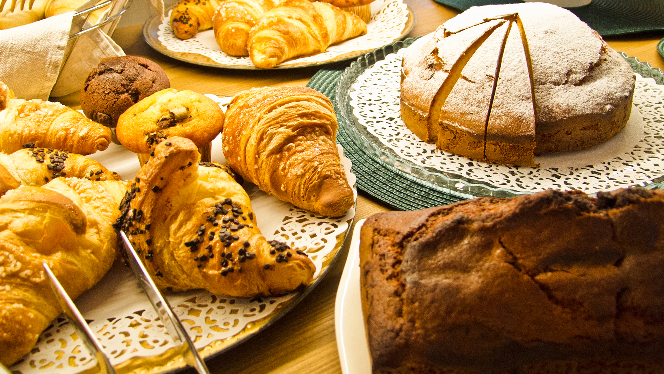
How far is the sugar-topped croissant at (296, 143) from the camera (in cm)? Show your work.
Opposite edges: (222, 149), (337, 149)
Physical size ≈ 8.1 cm
Size in pixels = 337 - 222 = 115 px
Focal length ≈ 1120 px
Distance from the camera = focal length * physical size / size in pixels = 1120 * 8.1 / 115 = 78.9 cm
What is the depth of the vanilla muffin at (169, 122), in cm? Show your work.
Opposite edges: (116, 136), (222, 110)
Physical size ≈ 7.9 cm
Size in pixels = sqrt((222 - 116)^2 + (136 - 110)^2) = 109 px
Distance from the camera = focal length * physical size / size in pixels = 1120 * 7.9 / 109 = 81.2 cm
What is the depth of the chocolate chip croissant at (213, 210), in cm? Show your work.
Opposite edges: (158, 144), (292, 290)
Physical size ≈ 12.7 cm
Size in pixels = sqrt((292 - 158)^2 + (290 - 144)^2) = 198 px
Distance from the camera = focal length * physical size / size in pixels = 1120 * 12.7 / 198 = 71.8 cm
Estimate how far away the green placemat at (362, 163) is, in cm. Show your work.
Opposite edges: (316, 72), (428, 207)
Physical size ≈ 12.7 cm
Size in pixels = sqrt((428 - 316)^2 + (207 - 72)^2) = 175 px
Distance from the camera = focal length * physical size / size in pixels = 1120 * 12.7 / 175 = 81.3 cm
